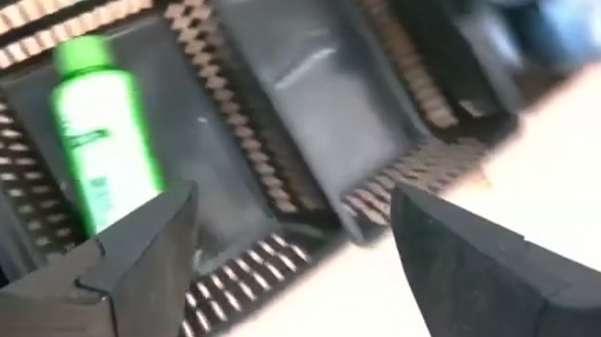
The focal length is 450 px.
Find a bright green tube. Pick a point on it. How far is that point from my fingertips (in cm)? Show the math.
Where the fingertips would meet: pixel (296, 201), depth ≈ 11.0 cm
Bright green tube: pixel (104, 140), depth ≈ 19.2 cm
Forward = object depth - fingertip depth = 19.2 - 11.0 = 8.2 cm
Right of the fingertips ≈ -7.5 cm
Down from the fingertips ≈ -1.2 cm
Total distance = √(forward² + right² + down²) = √(8.2² + (-7.5)² + (-1.2)²) = 11.2 cm
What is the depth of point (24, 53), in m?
0.200
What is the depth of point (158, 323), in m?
0.077
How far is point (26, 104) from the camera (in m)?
0.210
